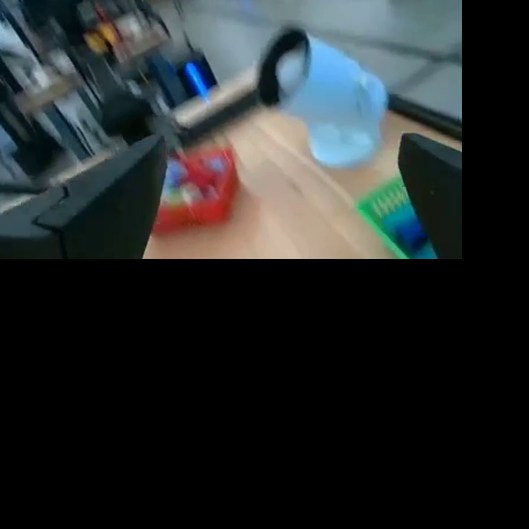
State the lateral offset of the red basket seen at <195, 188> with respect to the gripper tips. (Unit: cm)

left by 8.9

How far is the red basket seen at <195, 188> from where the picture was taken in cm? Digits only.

51.9

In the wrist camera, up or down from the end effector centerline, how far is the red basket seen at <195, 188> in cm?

down by 25.8

